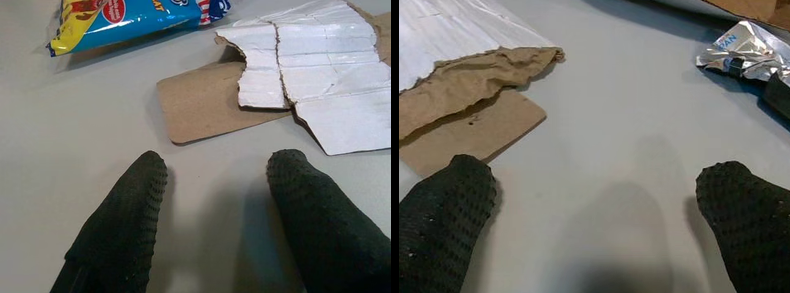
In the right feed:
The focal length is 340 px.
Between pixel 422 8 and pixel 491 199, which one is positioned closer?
pixel 491 199

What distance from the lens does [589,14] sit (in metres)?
0.198

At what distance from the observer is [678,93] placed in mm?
166

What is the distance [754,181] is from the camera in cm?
8.3

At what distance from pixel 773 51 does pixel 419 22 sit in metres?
0.176

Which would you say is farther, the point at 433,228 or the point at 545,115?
the point at 545,115

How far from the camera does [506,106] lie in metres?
0.128

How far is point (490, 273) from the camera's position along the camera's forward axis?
0.086 m

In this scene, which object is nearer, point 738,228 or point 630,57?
point 738,228

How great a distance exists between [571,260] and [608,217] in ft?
0.064

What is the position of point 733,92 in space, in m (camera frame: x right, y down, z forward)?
(0.073, -0.028, 0.181)

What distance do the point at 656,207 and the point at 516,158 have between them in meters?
0.050

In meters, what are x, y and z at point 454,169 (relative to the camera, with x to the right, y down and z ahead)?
(-0.036, 0.006, 0.084)

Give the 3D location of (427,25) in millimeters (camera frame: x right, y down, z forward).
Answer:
(-65, -47, 127)

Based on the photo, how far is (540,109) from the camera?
0.132 meters

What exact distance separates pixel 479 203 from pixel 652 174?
6.4cm

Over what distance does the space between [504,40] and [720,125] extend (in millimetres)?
104

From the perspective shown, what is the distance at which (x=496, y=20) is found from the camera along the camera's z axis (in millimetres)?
165

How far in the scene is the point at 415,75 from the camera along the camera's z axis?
11.0 centimetres

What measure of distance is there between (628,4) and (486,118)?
0.143m

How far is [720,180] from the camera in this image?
92mm

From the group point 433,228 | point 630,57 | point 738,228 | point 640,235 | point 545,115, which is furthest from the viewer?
point 630,57

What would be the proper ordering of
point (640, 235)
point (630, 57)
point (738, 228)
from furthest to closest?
1. point (630, 57)
2. point (640, 235)
3. point (738, 228)
